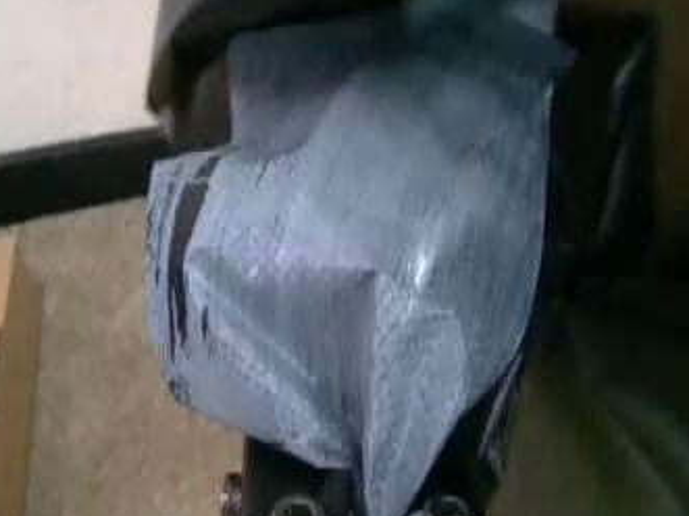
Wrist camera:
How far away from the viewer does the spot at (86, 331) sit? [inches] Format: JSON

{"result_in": 20.3}

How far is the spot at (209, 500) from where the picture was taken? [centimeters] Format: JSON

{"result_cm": 43.0}

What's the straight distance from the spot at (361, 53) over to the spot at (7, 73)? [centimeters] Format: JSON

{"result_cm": 46.8}

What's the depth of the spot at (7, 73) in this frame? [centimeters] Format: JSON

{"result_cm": 49.6}

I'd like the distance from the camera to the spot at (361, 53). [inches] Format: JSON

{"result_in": 4.4}

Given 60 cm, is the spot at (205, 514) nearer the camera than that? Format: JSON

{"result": true}

